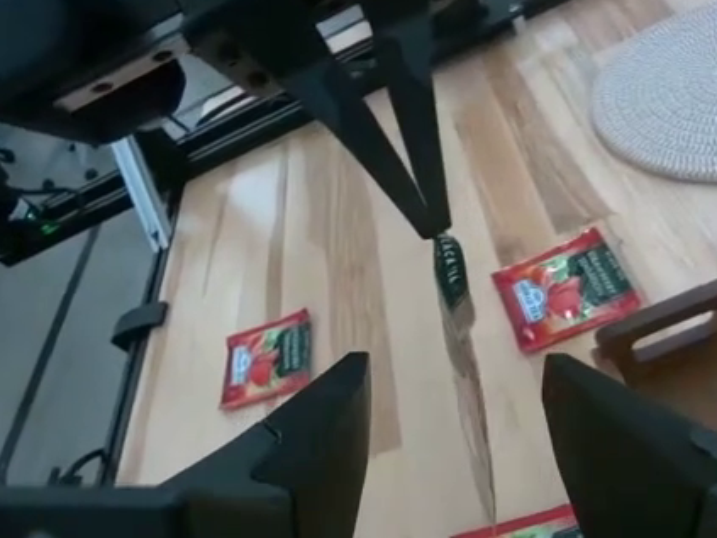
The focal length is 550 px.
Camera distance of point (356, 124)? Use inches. 5.7 in or so.
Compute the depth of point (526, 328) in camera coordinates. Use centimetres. It's about 33.2 cm away.
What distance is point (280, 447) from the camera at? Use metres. Maybe 0.069 m.
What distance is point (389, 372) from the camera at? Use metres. That's 0.364 m.
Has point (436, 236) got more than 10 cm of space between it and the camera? yes
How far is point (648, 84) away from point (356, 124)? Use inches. Roughly 14.0 in.
